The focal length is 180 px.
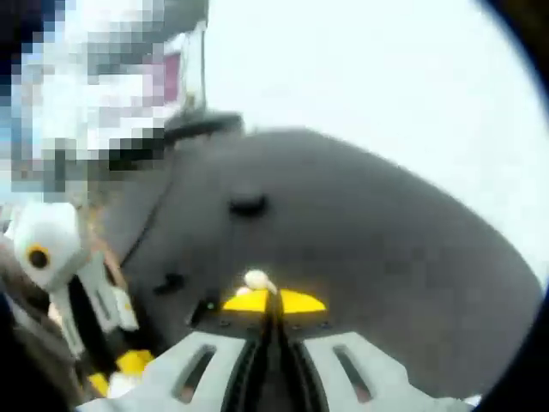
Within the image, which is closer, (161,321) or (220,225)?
(161,321)

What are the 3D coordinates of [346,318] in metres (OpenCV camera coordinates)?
(0.060, 0.094, 0.124)

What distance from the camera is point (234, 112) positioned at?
1.235m

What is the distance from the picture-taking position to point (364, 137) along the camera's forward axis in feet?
1.634

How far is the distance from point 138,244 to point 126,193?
0.207 m

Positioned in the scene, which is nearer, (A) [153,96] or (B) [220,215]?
(B) [220,215]

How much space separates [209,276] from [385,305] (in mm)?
173

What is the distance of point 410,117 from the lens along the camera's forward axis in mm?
333

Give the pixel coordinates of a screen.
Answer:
(184, 74)

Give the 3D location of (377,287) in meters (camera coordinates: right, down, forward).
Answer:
(0.100, 0.078, 0.146)

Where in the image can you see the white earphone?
[256, 280]

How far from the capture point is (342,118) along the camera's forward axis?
543 mm

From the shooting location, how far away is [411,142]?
363 mm

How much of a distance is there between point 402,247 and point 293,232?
143mm

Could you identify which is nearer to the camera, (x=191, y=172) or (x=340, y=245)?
(x=340, y=245)

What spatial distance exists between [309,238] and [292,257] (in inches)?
1.40

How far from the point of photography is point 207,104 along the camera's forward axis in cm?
195.3

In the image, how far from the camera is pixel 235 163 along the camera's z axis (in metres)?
0.397

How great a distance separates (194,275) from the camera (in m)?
0.163
